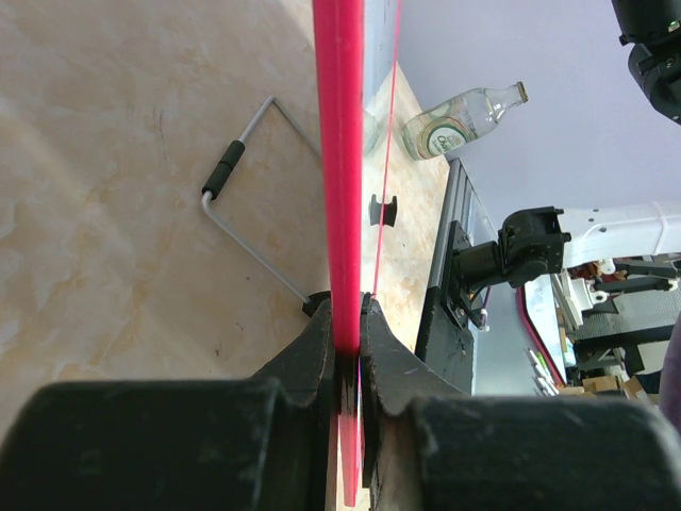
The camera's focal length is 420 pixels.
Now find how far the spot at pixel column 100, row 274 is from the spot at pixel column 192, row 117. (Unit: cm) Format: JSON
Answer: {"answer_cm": 12.0}
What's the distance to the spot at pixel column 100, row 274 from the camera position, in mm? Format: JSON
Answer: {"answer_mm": 184}
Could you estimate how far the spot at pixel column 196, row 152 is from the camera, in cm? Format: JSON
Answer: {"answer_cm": 25.3}
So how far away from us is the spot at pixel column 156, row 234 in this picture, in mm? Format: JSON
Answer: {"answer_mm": 214}
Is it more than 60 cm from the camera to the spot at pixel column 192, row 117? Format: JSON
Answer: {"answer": false}
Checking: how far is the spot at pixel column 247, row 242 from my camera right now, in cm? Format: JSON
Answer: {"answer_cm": 26.9}
